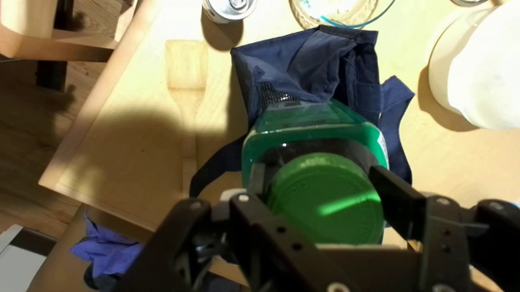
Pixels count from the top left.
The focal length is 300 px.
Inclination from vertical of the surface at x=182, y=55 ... 86 degrees
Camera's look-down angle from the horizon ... 66 degrees
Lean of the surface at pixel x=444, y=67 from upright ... 18 degrees
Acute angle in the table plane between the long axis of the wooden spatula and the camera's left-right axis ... 84 degrees
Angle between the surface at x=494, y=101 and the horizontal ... 32 degrees
